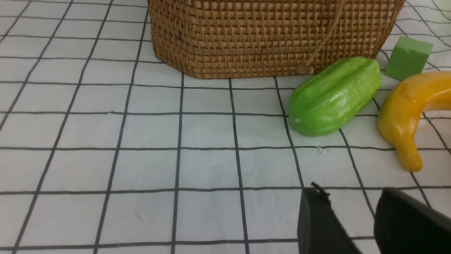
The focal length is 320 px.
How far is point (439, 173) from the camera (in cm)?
26.4
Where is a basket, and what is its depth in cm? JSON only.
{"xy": [232, 39], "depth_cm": 29.9}
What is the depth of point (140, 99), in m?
0.30
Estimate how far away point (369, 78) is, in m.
0.28
